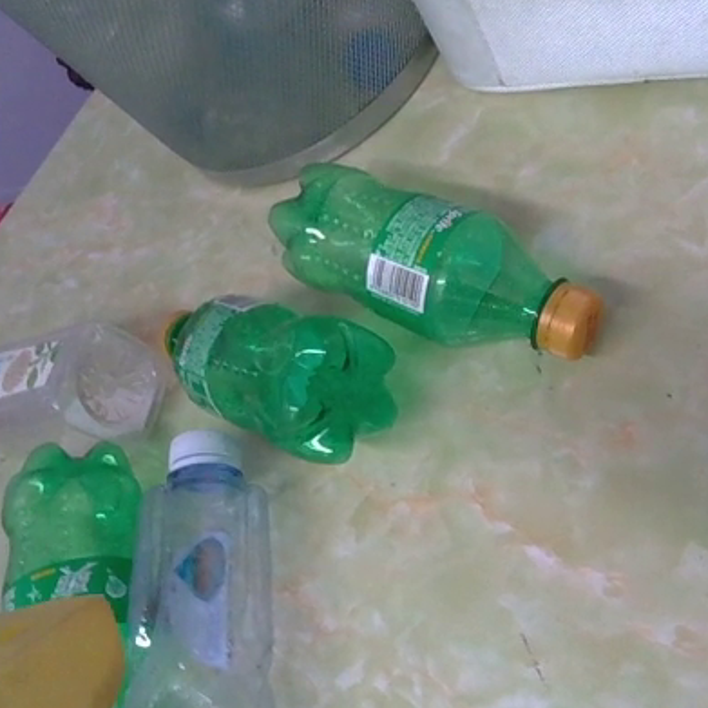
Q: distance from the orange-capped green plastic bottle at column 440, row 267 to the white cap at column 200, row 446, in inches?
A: approx 5.4 in
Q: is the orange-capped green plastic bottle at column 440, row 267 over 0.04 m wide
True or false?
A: True
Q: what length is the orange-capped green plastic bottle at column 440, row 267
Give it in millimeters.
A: Looks like 157 mm.
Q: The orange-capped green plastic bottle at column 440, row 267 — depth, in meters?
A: Looks like 0.289 m.
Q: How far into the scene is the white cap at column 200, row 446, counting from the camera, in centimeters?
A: Looks like 32.0 cm.
